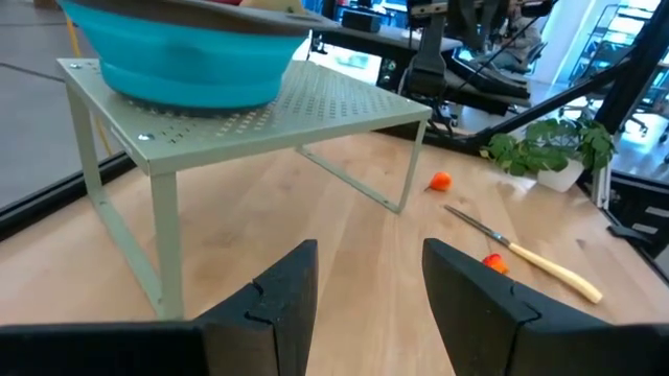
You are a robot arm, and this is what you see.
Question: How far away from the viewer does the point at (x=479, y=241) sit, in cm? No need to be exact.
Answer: 45 cm

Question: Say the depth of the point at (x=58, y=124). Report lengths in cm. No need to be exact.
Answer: 231 cm

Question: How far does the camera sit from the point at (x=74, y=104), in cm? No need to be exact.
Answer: 34 cm

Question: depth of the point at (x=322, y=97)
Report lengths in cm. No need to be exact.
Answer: 36 cm

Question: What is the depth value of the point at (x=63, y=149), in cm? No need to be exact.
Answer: 205 cm

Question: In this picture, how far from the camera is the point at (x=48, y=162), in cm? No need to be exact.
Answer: 192 cm

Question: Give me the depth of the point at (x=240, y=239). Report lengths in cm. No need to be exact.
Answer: 38 cm

